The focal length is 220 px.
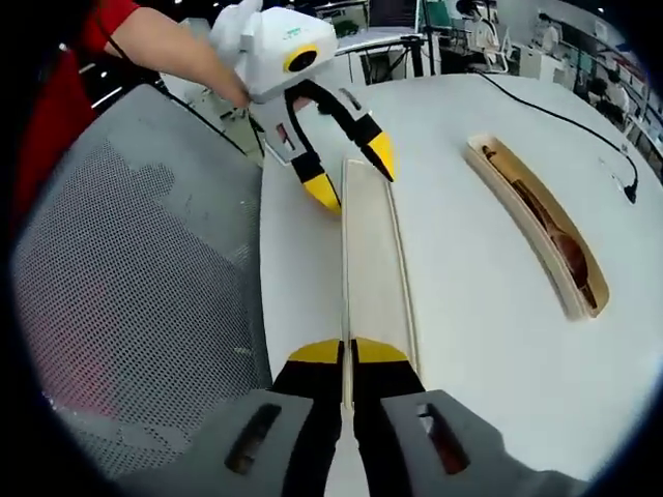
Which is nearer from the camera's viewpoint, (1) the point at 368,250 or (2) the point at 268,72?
(2) the point at 268,72

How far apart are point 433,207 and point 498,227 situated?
0.234ft

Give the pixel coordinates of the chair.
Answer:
[135, 270]

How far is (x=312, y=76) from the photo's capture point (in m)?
0.142

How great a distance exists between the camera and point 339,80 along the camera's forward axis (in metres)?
0.152

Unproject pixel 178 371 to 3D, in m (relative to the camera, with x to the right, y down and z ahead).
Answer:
(-0.138, 0.110, 0.122)

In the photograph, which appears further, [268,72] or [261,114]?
[261,114]

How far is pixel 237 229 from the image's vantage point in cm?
26.8

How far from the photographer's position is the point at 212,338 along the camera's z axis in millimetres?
164

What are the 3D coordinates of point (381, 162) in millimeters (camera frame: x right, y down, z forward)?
(38, -75, 192)

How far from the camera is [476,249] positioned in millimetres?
169

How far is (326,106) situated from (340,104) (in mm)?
17

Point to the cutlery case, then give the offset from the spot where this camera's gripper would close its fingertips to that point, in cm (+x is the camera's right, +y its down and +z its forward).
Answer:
[506,194], offset (16.1, -10.6, 5.0)

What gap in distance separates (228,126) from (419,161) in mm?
3823

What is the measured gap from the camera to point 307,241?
22.2 centimetres

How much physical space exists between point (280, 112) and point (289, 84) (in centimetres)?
2.6

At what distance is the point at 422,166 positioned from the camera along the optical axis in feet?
0.787

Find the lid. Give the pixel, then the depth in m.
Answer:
(373, 270), 0.177 m

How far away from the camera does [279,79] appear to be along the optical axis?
11.8cm
